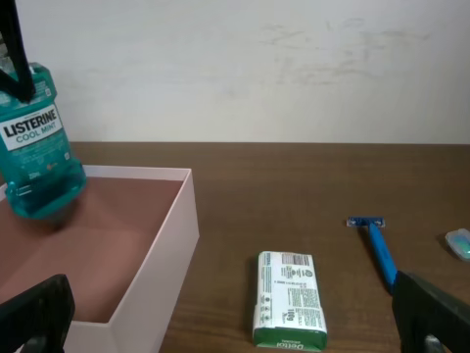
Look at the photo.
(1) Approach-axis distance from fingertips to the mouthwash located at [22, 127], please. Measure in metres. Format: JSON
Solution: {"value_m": 0.187}
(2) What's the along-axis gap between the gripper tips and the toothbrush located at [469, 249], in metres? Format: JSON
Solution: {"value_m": 0.194}
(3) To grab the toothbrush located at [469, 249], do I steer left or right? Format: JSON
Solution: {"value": "right"}
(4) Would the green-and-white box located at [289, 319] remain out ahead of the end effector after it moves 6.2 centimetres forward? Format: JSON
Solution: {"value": true}
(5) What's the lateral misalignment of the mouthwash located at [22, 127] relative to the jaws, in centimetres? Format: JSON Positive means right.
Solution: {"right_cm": -17.3}
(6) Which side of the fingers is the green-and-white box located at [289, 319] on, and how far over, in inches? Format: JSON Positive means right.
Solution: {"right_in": 2.0}
